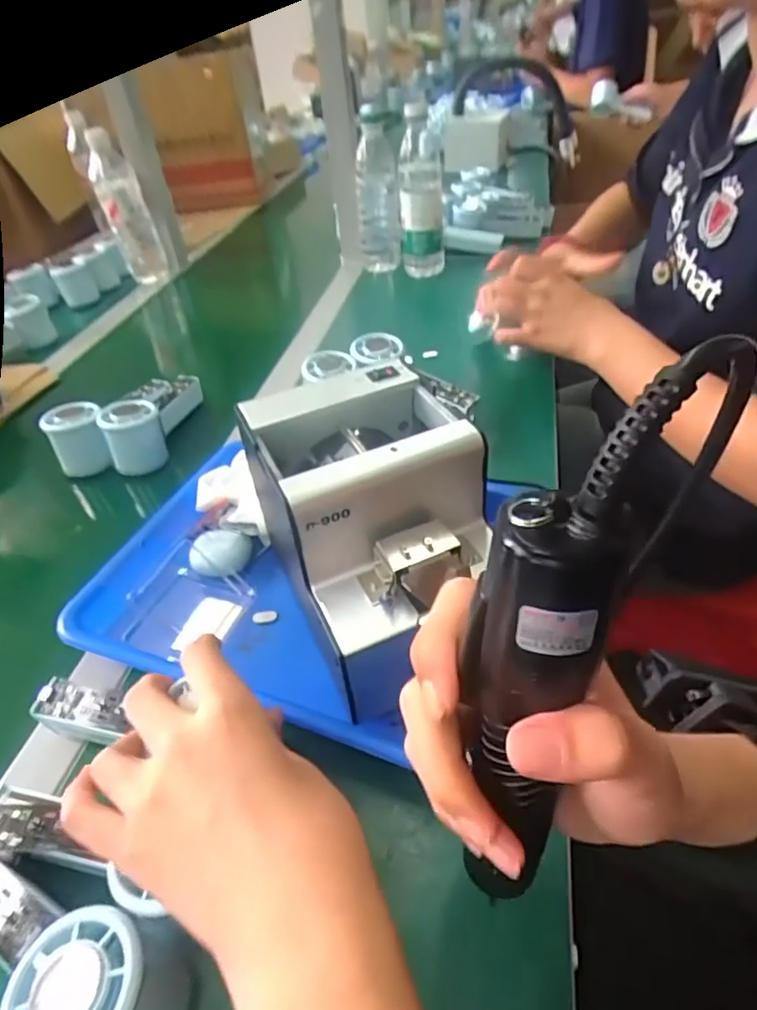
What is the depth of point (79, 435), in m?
0.574
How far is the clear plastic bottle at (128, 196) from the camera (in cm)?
94.4
